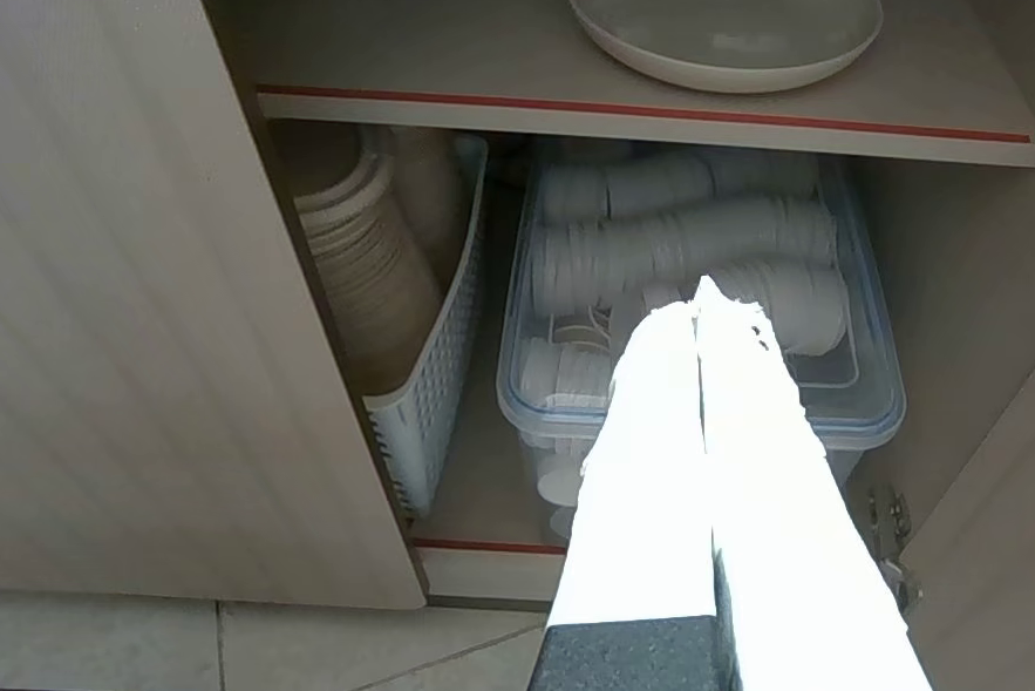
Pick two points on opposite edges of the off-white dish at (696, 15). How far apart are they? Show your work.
Actual size ≈ 19.6 cm
Edge pixels: (577, 15), (882, 15)
Apparent size = 882 - 577 = 305 px
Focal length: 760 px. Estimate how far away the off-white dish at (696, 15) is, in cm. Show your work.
Distance from the camera = focal length · actual size / apparent size = 760 · 19.6 / 305 = 48.8 cm
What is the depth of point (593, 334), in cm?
61.4
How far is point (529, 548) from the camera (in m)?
0.68
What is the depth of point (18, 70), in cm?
28.8
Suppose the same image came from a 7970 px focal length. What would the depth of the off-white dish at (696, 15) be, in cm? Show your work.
Distance from the camera = focal length · actual size / apparent size = 7970 · 19.6 / 305 = 512.2 cm
